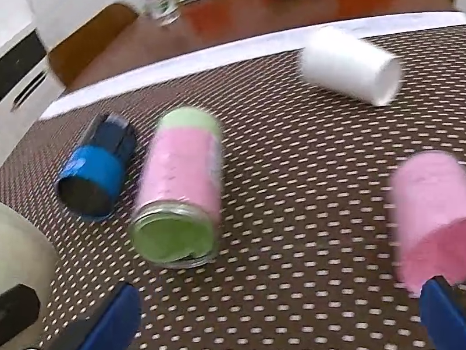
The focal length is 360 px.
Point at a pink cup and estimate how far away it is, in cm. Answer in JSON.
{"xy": [444, 225], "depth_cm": 17.0}
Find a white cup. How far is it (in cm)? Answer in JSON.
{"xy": [351, 67], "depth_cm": 32.9}
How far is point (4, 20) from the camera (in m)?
1.26
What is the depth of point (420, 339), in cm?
18.9
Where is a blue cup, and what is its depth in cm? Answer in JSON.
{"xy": [92, 178], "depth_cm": 30.7}
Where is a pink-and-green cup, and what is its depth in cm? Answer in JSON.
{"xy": [179, 195], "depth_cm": 23.9}
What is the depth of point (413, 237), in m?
0.18
